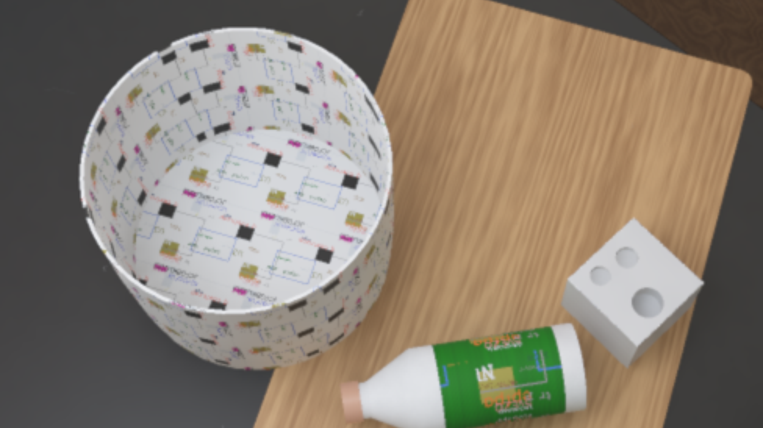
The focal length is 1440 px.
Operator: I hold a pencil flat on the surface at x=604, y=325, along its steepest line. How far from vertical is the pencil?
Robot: 1 deg
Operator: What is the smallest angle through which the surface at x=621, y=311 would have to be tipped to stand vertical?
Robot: 90 deg
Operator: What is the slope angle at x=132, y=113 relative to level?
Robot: 89 deg
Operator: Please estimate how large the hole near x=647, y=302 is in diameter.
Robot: 1 inch
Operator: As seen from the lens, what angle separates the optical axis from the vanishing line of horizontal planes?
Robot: 69 deg
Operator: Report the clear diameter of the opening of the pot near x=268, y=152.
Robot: 8 inches
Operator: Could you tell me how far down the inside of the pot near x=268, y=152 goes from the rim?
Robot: 6 inches
